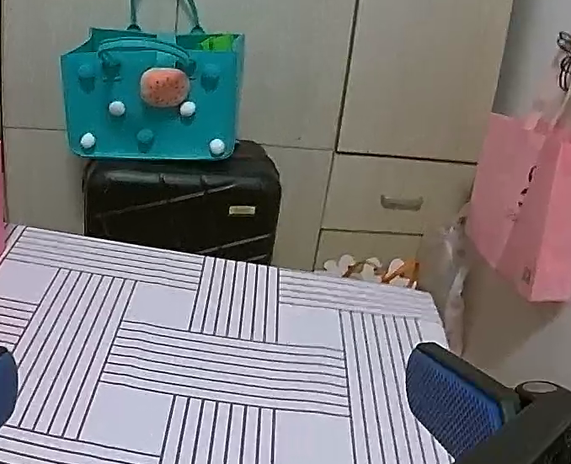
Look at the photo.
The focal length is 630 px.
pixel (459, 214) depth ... 136 cm
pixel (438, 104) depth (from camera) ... 128 cm
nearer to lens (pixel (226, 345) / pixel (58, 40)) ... pixel (226, 345)
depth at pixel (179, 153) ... 106 cm
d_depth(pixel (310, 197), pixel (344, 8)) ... 19 cm
